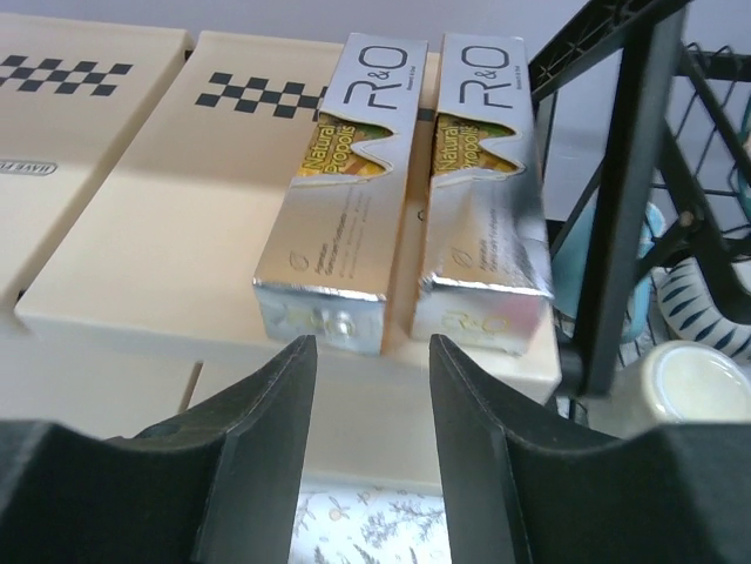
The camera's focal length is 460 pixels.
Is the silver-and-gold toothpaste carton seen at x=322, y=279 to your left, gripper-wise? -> Yes
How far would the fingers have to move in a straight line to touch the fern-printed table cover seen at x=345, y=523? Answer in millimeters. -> 269 mm, roughly.
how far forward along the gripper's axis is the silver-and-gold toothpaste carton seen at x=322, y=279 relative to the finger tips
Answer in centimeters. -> 2.4 cm.
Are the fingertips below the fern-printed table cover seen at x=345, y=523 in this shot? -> No.
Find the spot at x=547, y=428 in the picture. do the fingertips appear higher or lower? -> In the picture, the fingertips appear higher than the spot at x=547, y=428.
